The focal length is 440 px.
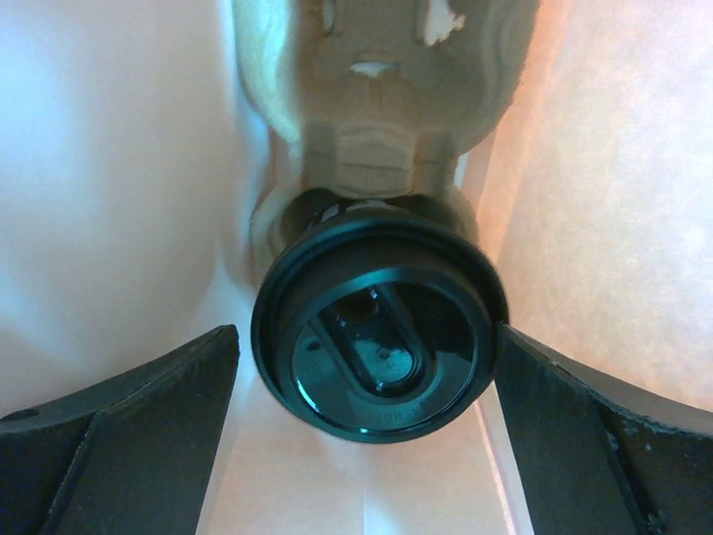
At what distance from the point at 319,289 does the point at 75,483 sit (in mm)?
74

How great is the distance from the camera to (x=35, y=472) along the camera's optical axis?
0.059 meters

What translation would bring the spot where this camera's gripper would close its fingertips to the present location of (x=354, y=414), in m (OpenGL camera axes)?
(-0.002, -0.029, 0.003)

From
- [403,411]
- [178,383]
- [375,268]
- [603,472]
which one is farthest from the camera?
[403,411]

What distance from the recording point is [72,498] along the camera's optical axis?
66 mm

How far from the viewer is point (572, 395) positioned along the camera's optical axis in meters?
0.090

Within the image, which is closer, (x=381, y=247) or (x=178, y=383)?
(x=178, y=383)

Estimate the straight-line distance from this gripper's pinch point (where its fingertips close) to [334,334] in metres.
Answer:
0.015

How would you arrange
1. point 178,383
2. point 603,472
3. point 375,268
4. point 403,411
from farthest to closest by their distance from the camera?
1. point 403,411
2. point 375,268
3. point 178,383
4. point 603,472

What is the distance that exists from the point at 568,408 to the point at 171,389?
8.6 cm

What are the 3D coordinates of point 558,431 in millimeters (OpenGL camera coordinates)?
(43, -35, -96)

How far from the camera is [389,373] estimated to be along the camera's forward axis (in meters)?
0.143

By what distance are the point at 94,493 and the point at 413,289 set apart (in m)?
0.092

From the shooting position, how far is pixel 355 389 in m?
0.143

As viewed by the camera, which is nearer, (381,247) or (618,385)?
(618,385)

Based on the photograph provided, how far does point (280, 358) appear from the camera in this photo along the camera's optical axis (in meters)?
0.136

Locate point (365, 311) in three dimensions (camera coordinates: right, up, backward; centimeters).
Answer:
(0.0, -1.2, -13.7)

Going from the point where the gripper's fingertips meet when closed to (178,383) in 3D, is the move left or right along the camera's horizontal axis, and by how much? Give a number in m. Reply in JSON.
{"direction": "left", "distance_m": 0.042}

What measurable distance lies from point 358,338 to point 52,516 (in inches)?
3.45

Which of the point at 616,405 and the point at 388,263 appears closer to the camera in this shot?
the point at 616,405

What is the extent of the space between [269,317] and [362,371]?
35 mm

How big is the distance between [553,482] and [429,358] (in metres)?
0.052

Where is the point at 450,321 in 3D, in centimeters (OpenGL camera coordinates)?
(2.7, -1.5, -13.8)

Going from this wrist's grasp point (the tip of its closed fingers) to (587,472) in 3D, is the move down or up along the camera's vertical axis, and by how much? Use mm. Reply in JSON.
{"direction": "down", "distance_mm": 20}

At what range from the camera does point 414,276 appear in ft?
0.415

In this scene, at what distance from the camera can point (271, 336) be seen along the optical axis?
0.143 metres

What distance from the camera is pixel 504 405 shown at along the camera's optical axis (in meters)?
0.134
